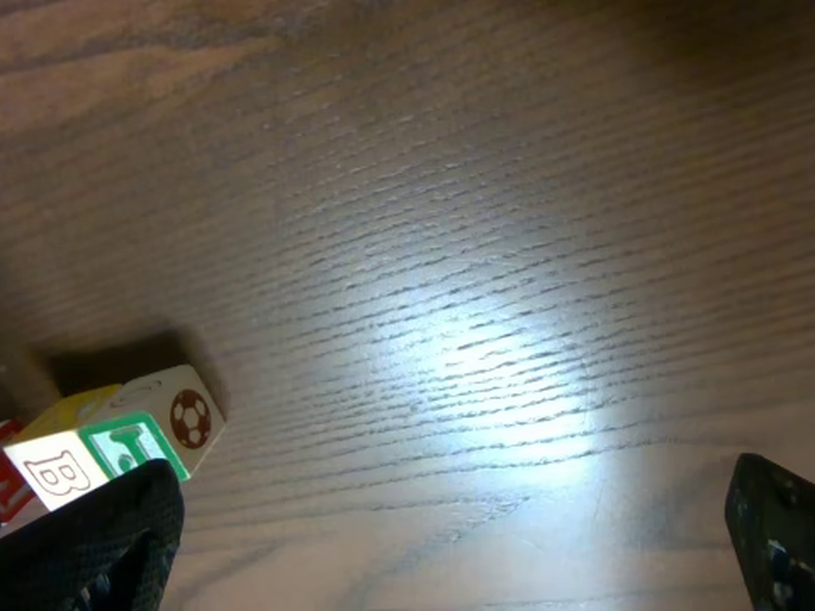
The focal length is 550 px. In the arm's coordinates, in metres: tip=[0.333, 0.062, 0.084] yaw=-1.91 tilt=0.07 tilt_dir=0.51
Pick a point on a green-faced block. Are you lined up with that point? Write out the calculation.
Green-faced block: at (126, 442)
Going straight down, the gripper lands at: (460, 300)
Offset right in the picture ≈ -0.107 m
Offset up in the picture ≈ -0.040 m
Picture right, in the arm's axes = (cos(yaw), sin(yaw)) = (cos(-1.91), sin(-1.91)) = (-0.333, -0.943)
Picture up, in the arm's axes = (-sin(yaw), cos(yaw)) = (0.943, -0.333)
Move = offset right × picture right + offset up × picture up = -0.107 × (-0.333, -0.943) + (-0.040) × (0.943, -0.333) = (-0.002, 0.114) m
Goal = tip + move = (0.333, 0.062) + (-0.002, 0.114) = (0.331, 0.176) m
Distance to move = √((-0.002)² + 0.114²) = 0.114 m
Lined up (within 0.02 m)? 0.114 ≥ 0.02, so no
